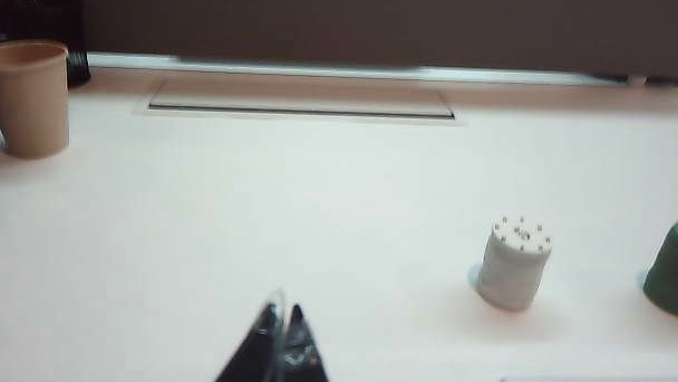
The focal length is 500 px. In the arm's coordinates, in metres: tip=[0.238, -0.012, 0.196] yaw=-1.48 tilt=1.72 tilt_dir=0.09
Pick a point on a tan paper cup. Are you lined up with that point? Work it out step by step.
Tan paper cup: at (27, 97)
Where the gripper would land if lowered straight down: below the picture
Error right in the picture ≈ -0.260 m
Error up in the picture ≈ 0.355 m
Picture right, in the arm's axes = (cos(yaw), sin(yaw)) = (cos(-1.48), sin(-1.48)) = (0.091, -0.996)
Picture up, in the arm's axes = (-sin(yaw), cos(yaw)) = (0.996, 0.091)
Move = error right × picture right + error up × picture up = -0.260 × (0.091, -0.996) + 0.355 × (0.996, 0.091) = (0.330, 0.291) m
New position = tip + move = (0.238, -0.012) + (0.330, 0.291) = (0.568, 0.279) m
Length of the move = √(0.330² + 0.291²) = 0.440 m
Lined up (within 0.02 m)? 0.440 ≥ 0.02, so no
